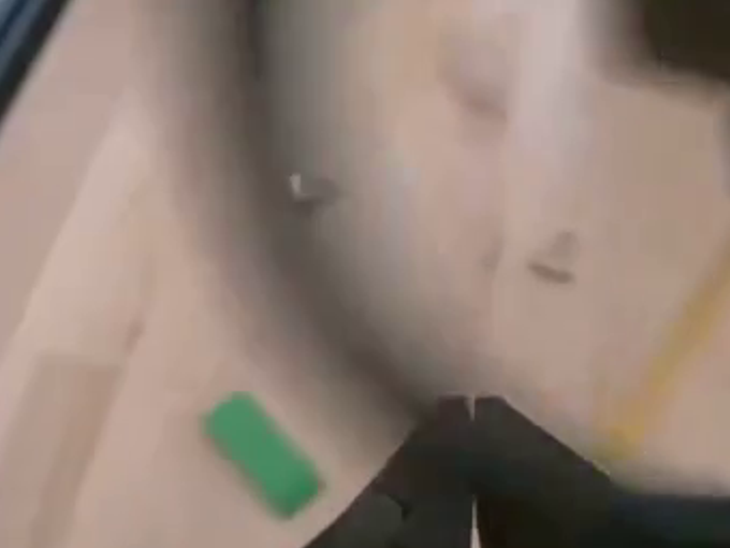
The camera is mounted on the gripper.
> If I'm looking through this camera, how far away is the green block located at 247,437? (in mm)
260 mm
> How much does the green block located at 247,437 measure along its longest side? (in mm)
50 mm
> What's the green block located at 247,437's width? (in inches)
0.8 in
